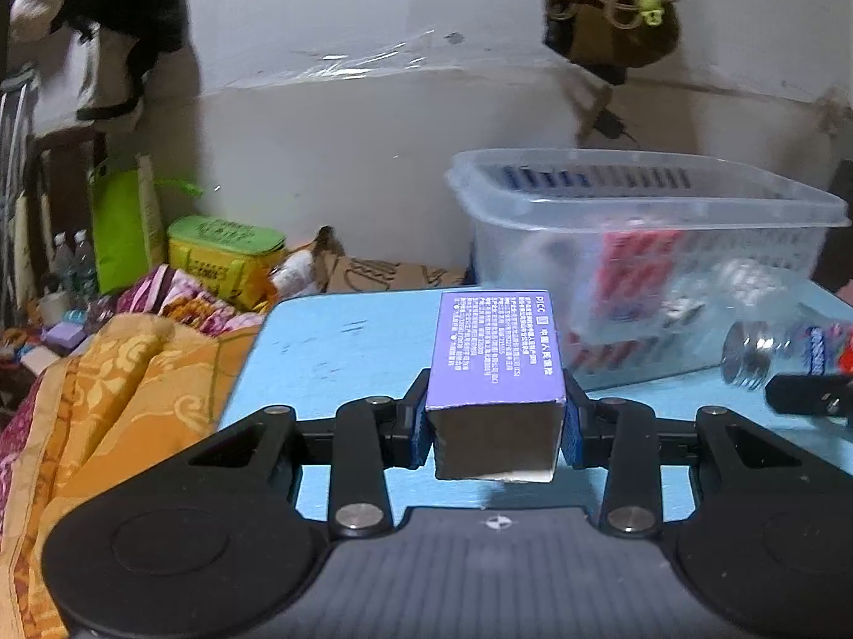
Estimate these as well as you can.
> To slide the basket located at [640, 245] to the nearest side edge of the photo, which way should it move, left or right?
Right
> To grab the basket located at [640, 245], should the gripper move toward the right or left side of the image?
Right
